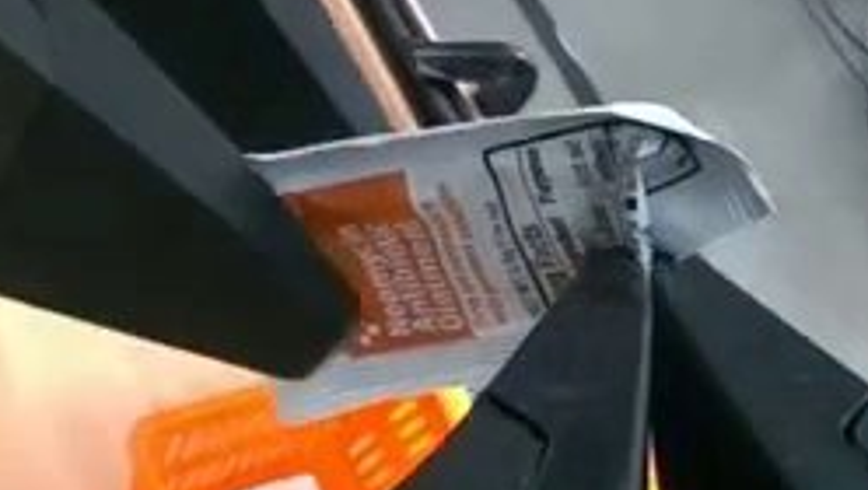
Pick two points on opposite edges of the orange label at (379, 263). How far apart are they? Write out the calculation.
Real size ≈ 1.8 cm
Opposite edges: (346, 182), (413, 344)
Apparent size = √((413 − 346)² + (344 − 182)²) = 175 px
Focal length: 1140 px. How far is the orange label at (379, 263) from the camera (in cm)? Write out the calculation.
Distance from the camera = focal length × real size / apparent size = 1140 × 1.8 / 175 = 11.7 cm
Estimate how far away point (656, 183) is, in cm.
11.0
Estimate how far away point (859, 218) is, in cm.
253.6
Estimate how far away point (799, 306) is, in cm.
219.0
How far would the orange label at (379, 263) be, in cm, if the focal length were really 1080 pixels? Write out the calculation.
Distance from the camera = focal length × real size / apparent size = 1080 × 1.8 / 175 = 11.1 cm
